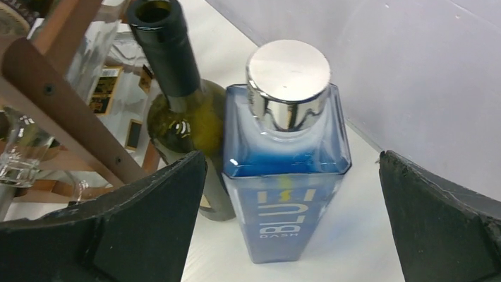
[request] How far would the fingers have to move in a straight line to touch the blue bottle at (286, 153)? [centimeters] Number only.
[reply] 1.5
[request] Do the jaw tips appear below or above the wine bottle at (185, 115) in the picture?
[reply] Below.
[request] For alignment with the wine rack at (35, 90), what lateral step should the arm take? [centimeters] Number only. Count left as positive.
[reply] 16.1
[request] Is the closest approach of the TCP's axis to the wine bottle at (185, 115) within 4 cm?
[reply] No.
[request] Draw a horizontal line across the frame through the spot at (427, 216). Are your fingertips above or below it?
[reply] Above.
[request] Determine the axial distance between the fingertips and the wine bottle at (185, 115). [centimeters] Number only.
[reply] 6.0
